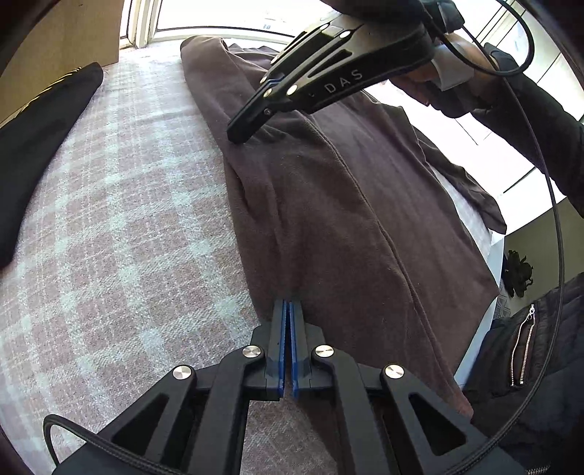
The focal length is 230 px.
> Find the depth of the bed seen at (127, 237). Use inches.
4.3 in
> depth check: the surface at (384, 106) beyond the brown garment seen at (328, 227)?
yes
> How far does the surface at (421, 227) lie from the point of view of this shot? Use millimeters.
213 mm
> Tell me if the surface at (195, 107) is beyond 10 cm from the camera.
yes
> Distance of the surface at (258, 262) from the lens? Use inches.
5.1 in
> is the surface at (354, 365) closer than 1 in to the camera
no
